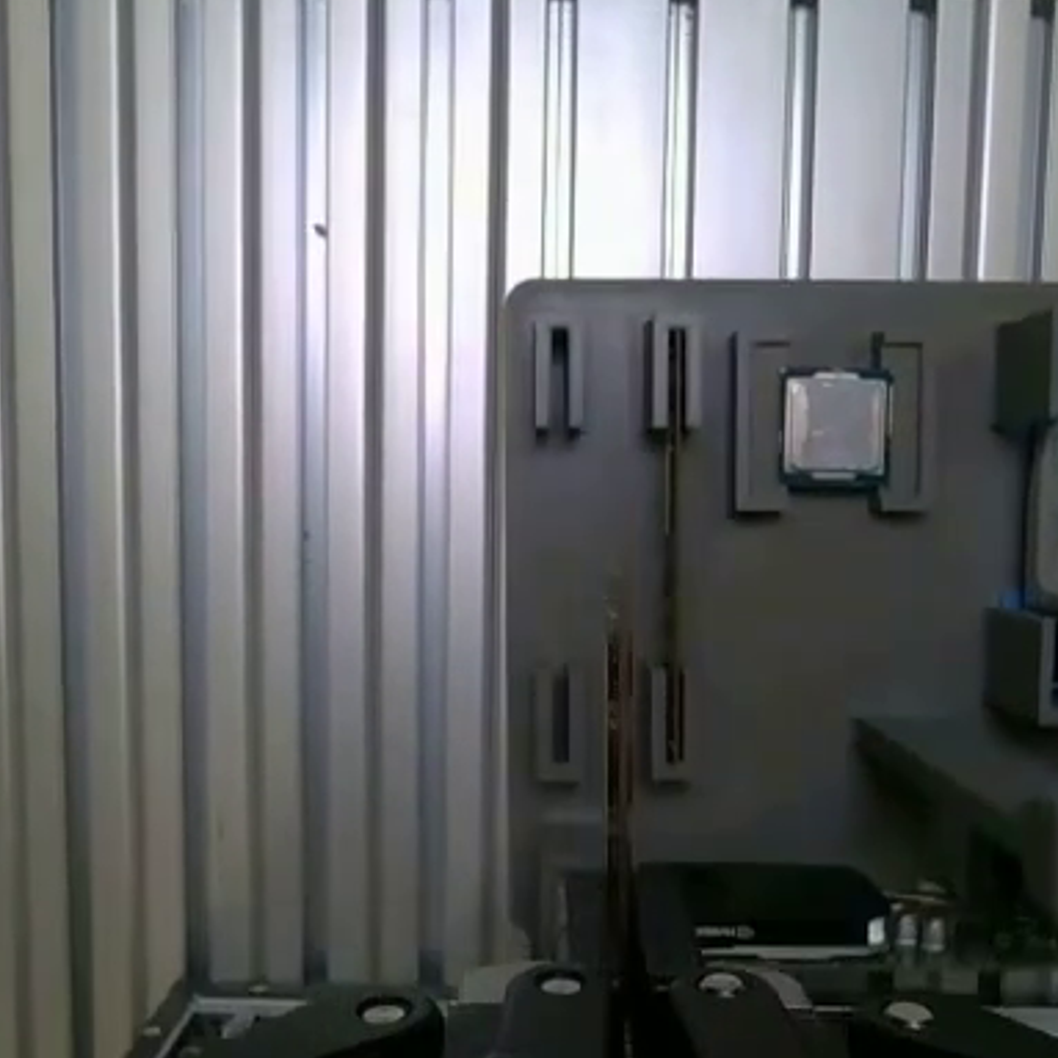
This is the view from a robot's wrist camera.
the small square silver processor chip aperture needed = 1.3 inches
